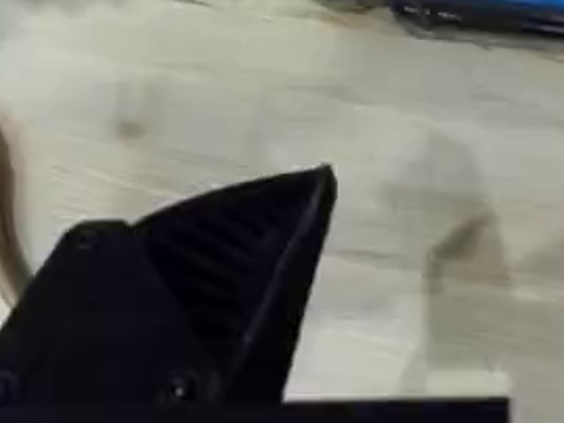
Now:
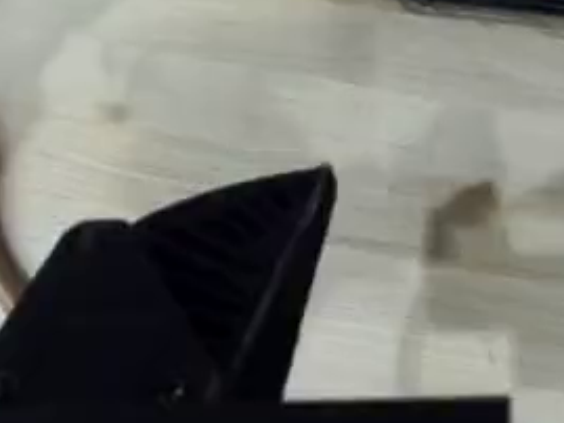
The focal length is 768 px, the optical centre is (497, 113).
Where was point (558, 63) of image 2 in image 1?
[553, 84]
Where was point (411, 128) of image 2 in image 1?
[413, 145]
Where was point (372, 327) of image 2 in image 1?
[372, 337]
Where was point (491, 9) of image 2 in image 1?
[489, 33]
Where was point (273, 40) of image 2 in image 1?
[282, 62]
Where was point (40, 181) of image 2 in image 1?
[55, 194]
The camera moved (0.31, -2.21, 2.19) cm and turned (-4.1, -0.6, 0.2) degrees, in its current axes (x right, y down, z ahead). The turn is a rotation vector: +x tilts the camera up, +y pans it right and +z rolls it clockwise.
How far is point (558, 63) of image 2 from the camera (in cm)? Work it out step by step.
Match in image 1: (553, 84)
Lens distortion: small
Without the rotation = (553, 84) rotated by (4.1, 0.6, -0.2) degrees = (561, 28)
Disparity in y = 28 - 63 = -35 px
Pixels from centre = 28 - 113 = -85 px
Depth = (focal length × move down - pixels from centre × move ahead) / disparity = (768 × (-2.21) - (-85) × 2.19) / (-35) = (-1697.28 - (-186.15)) / (-35) = -1511.13 / (-35) = 43.2 cm
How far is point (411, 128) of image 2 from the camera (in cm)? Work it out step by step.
Match in image 1: (413, 145)
Lens distortion: small
Without the rotation = (413, 145) rotated by (4.1, 0.6, -0.2) degrees = (421, 90)
Disparity in y = 90 - 128 = -38 px
Pixels from centre = 90 - 113 = -23 px
Depth = (focal length × move down - pixels from centre × move ahead) / disparity = (768 × (-2.21) - (-23) × 2.19) / (-38) = (-1697.28 - (-50.37)) / (-38) = -1646.91 / (-38) = 43.3 cm
